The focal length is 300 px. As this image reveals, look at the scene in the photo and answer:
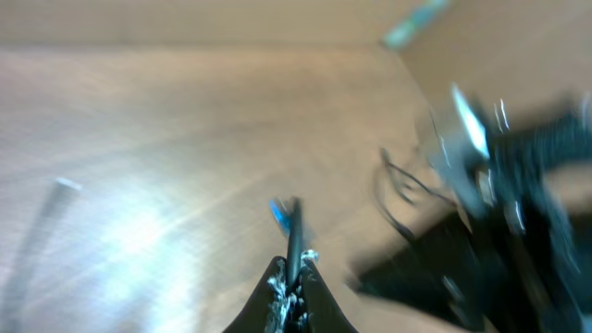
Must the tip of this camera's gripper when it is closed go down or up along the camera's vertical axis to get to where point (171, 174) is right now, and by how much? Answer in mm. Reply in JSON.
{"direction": "up", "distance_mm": 24}

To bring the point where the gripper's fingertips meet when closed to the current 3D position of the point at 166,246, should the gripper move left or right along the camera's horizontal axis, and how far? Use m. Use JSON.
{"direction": "left", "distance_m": 0.154}

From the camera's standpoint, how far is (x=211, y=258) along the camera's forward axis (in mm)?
378

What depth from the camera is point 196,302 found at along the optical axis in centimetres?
34.9

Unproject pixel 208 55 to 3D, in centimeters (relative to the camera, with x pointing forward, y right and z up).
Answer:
(51.2, -15.1, 19.0)

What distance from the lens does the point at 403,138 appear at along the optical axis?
2.377ft

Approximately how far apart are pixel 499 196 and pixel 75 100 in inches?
17.63

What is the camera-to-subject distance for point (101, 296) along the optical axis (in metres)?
0.306

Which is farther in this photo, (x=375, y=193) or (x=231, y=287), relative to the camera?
(x=375, y=193)

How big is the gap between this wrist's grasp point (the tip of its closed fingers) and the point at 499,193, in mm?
106

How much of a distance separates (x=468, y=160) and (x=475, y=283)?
7.0 centimetres

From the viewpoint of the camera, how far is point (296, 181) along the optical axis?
1.640 ft

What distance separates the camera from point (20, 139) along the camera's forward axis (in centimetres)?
32.5

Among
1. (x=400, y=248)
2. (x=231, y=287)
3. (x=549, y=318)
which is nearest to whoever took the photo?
(x=549, y=318)

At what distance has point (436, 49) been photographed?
0.827 meters

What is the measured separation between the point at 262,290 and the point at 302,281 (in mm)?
11

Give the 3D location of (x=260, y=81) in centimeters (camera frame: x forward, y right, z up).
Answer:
(55.1, -6.7, 15.6)

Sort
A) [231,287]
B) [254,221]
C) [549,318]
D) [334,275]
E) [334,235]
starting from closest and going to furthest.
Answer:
[549,318], [231,287], [254,221], [334,275], [334,235]

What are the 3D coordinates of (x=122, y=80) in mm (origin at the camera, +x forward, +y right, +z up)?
(413, -242, 119)

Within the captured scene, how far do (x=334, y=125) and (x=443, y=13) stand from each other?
487mm

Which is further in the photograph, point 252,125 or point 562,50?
point 562,50

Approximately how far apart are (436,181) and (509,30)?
0.394 m

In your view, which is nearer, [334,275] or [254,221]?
[254,221]

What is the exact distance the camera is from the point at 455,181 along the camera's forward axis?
132mm

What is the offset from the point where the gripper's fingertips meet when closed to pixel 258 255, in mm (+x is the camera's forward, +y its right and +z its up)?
(318, -52, -88)

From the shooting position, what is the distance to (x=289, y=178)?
0.495 m

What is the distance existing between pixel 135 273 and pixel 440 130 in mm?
338
